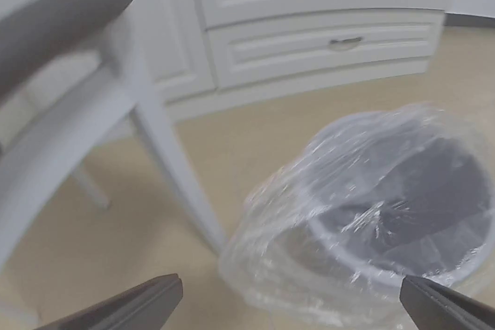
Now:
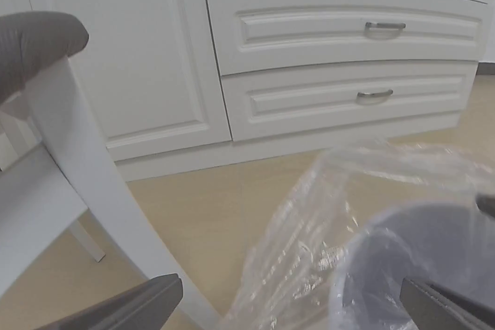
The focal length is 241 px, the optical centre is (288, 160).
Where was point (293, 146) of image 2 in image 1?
[273, 91]
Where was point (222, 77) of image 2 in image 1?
[206, 30]
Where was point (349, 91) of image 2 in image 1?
[322, 38]
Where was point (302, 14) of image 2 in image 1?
out of view
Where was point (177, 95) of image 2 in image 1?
[165, 49]
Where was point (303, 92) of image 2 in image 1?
[280, 40]
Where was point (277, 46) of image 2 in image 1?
out of view
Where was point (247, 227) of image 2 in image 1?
[237, 161]
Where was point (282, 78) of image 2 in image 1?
[261, 28]
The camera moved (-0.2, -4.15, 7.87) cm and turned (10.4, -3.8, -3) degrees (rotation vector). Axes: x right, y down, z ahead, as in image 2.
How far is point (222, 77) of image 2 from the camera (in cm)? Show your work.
In image 1: (206, 30)
Lens distortion: too large to triangulate
Estimated depth ≈ 52.4 cm
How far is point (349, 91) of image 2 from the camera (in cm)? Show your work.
In image 1: (322, 38)
Lens distortion: too large to triangulate
Estimated depth ≈ 61.4 cm
